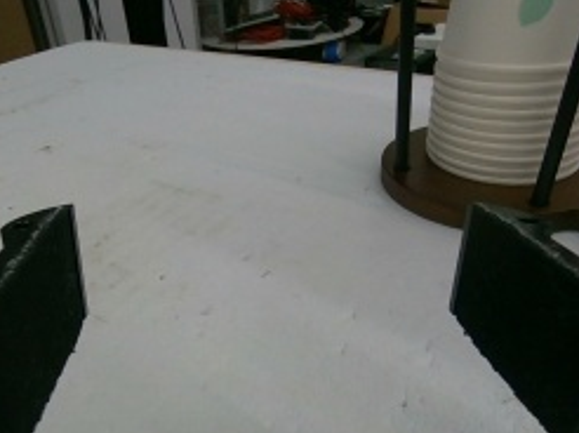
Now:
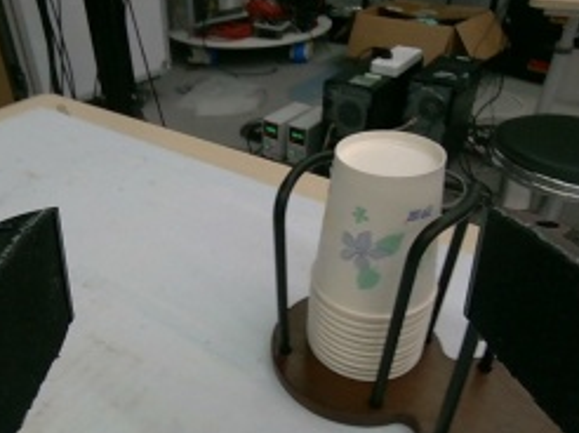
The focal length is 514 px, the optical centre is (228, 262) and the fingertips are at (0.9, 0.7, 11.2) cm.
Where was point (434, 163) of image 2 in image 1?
out of view
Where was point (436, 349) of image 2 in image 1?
out of view
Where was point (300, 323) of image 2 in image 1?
[420, 144]
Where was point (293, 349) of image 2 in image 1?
[412, 168]
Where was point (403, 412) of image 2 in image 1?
[578, 209]
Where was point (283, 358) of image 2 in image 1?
[401, 175]
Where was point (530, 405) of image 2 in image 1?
out of view
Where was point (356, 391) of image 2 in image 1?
[508, 195]
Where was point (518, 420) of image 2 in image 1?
out of view
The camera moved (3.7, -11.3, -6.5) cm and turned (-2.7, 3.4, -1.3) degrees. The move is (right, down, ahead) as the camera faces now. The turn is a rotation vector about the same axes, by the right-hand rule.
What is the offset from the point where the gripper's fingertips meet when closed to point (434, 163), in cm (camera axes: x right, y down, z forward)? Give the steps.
Same point in image 1: out of view, so can't triangulate
Depth by eye: about 24.9 cm
Right of the camera = (x - centre x) * depth / focal length = (434 - 228) * 24.9 / 514 = 10.0 cm
Down from the camera = (y - centre y) * depth / focal length = (163 - 262) * 24.9 / 514 = -4.8 cm
Offset = (right, down, depth) - fingertips = (10.0, -4.8, 24.9) - (0.9, 0.7, 11.2) = (9.1, -5.5, 13.7) cm
Between the fingers? no
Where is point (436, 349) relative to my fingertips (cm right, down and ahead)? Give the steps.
Same point in image 1: out of view, so can't triangulate
Depth by eye: about 31.9 cm
Right of the camera = (x - centre x) * depth / focal length = (436 - 228) * 31.9 / 514 = 12.9 cm
Down from the camera = (y - centre y) * depth / focal length = (349 - 262) * 31.9 / 514 = 5.4 cm
Offset = (right, down, depth) - fingertips = (12.9, 5.4, 31.9) - (0.9, 0.7, 11.2) = (12.0, 4.7, 20.7) cm
Between the fingers? no
